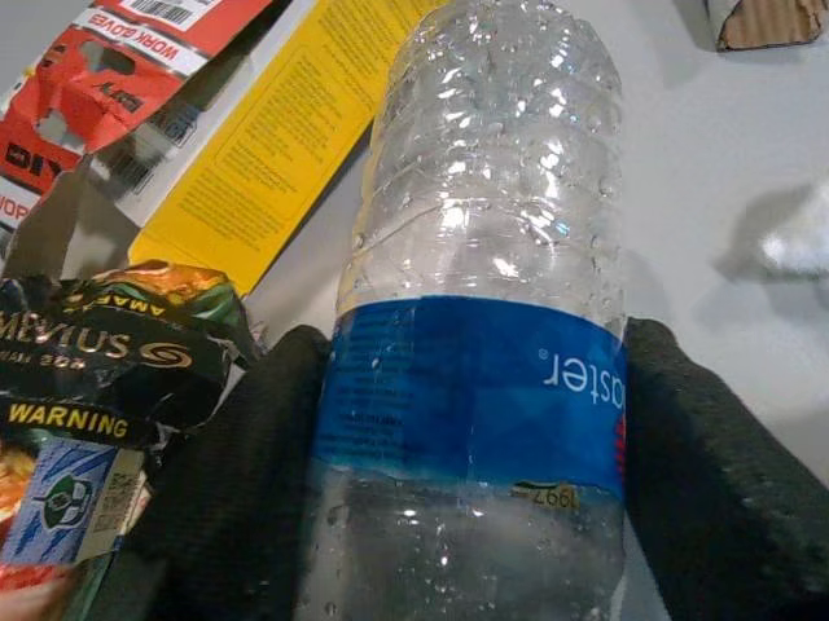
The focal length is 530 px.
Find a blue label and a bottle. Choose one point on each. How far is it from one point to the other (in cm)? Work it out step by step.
Blue label: pixel (450, 388), depth ≈ 6.7 cm
Bottle: pixel (468, 468), depth ≈ 6.4 cm
Offset across the image ≈ 1.0 cm
Depth offset = 6.7 - 6.4 = 0.3 cm
Total distance = √(offset across the image² + depth offset²) = √(1.0² + 0.3²) = 1.0 cm
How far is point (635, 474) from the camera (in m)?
0.079
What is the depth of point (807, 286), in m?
0.110
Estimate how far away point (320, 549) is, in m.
0.070
